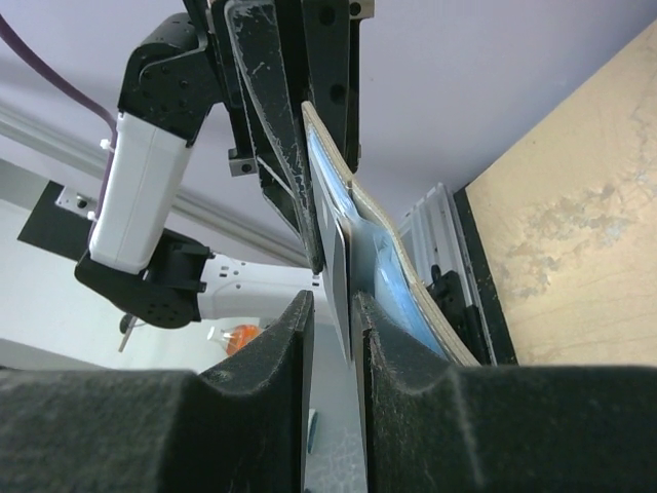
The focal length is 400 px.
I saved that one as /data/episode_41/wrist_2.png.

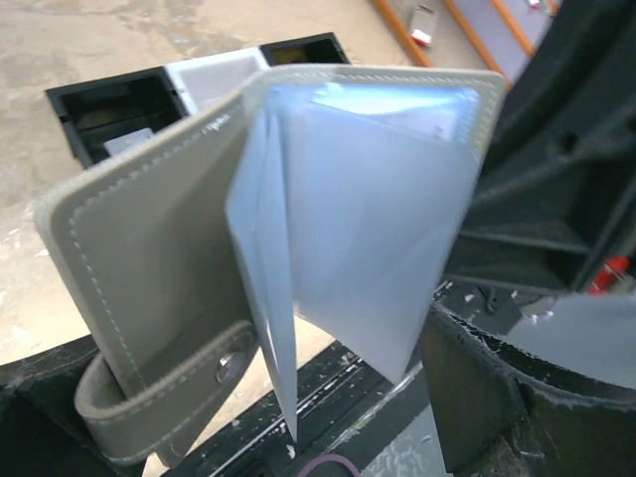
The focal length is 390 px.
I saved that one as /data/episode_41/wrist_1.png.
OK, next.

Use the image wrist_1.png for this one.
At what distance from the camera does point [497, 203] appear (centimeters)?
13.8 centimeters
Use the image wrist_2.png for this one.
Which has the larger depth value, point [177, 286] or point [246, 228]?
point [246, 228]
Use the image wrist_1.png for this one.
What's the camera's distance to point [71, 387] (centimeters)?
7.8 centimeters
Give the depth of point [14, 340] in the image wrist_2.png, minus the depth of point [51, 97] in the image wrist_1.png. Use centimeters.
192.5 centimeters
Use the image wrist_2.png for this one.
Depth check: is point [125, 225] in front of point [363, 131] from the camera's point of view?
yes
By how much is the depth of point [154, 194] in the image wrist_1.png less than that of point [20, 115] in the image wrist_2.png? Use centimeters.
55.6 centimeters
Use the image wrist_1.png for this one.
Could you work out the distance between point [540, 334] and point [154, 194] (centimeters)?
72.4 centimeters
